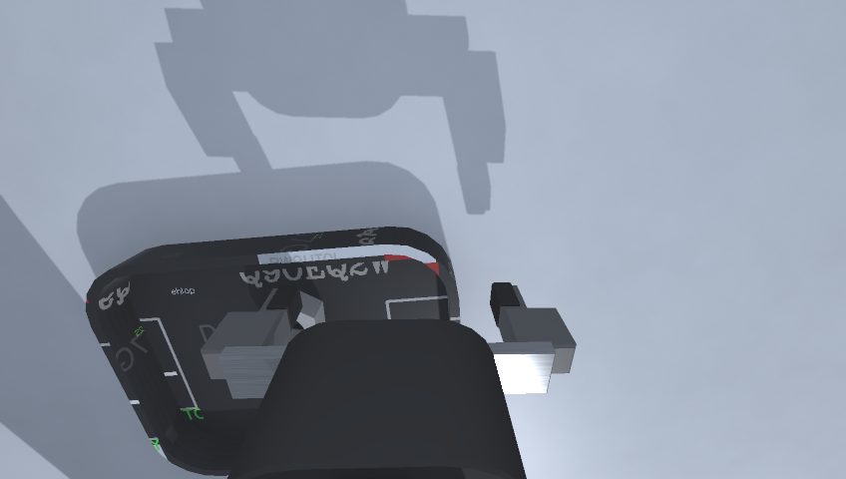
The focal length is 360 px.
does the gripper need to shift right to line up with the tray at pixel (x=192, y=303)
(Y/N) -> N
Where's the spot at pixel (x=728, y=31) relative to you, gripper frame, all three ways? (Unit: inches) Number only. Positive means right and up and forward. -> [+5.7, +4.4, +1.4]
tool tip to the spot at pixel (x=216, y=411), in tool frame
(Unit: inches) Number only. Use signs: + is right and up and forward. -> [-4.8, -4.1, +0.8]
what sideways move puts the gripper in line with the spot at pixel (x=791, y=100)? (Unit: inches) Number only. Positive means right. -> +7.2
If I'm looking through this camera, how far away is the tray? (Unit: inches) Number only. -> 7.9
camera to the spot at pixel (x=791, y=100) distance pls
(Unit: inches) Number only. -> 6.5
